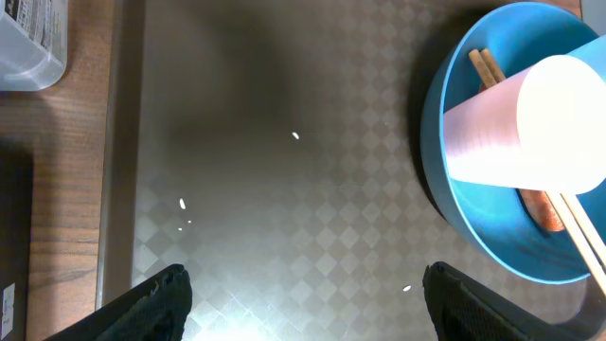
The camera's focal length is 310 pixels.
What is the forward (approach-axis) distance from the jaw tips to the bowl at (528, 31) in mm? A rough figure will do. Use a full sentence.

The approach depth from the fingertips to the bowl is about 195 millimetres.

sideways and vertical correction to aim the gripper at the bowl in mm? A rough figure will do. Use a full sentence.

The planar move that aligns the end effector with the bowl is 178 millimetres to the right and 65 millimetres up.

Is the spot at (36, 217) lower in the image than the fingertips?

No.

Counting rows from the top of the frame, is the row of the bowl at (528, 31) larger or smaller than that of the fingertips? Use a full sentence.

The row number is smaller for the bowl at (528, 31).

